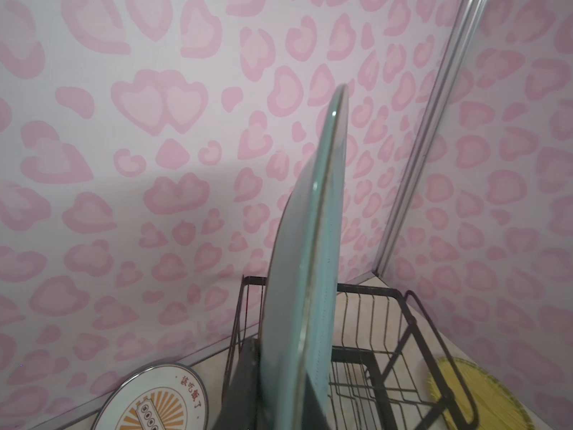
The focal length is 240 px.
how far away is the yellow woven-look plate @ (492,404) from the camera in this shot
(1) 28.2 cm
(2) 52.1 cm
2
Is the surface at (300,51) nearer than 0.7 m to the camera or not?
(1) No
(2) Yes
2
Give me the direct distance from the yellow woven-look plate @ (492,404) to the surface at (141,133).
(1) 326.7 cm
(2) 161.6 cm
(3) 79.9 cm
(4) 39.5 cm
3
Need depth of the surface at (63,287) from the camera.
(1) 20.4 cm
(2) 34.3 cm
2
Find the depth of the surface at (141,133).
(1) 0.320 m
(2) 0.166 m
1
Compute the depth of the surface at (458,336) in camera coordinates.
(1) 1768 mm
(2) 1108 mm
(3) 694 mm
3
